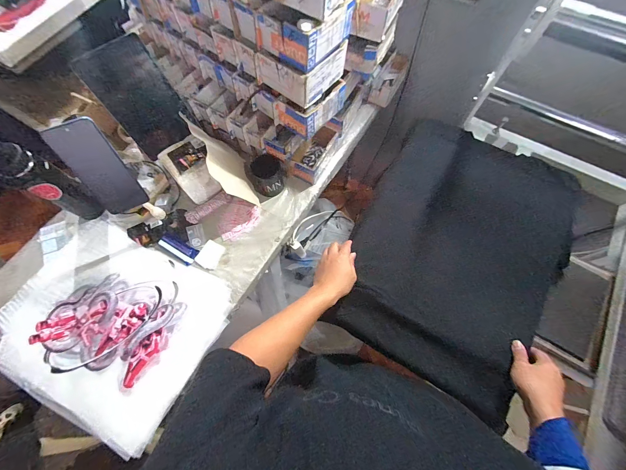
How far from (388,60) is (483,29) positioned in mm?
288

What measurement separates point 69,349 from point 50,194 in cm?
39.0

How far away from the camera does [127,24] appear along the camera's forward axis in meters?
1.136

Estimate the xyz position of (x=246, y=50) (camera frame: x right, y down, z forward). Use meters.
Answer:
(-0.148, -0.409, 0.597)

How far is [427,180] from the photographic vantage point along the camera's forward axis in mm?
729

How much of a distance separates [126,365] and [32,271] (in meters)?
0.404

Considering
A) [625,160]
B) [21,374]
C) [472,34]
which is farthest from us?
[472,34]

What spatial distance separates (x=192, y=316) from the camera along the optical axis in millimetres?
705

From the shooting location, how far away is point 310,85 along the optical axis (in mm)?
596

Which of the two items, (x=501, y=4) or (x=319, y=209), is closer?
(x=501, y=4)

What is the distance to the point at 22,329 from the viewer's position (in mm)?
697

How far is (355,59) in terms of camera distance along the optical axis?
0.752 m

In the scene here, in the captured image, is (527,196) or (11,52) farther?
(11,52)

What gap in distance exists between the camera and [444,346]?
1.809 feet

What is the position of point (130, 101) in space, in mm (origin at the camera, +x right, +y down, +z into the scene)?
(-482, -354, 712)

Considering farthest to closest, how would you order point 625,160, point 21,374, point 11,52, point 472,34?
point 11,52, point 472,34, point 625,160, point 21,374

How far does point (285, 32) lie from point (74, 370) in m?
0.909

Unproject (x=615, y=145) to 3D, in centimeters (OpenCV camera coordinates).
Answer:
(78.5, -23.2, 69.9)

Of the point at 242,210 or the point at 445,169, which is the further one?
the point at 242,210

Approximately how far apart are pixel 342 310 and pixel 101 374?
1.996 feet

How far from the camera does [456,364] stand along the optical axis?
0.537 meters

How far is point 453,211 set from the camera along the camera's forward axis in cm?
69.0

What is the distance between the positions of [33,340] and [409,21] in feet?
4.643
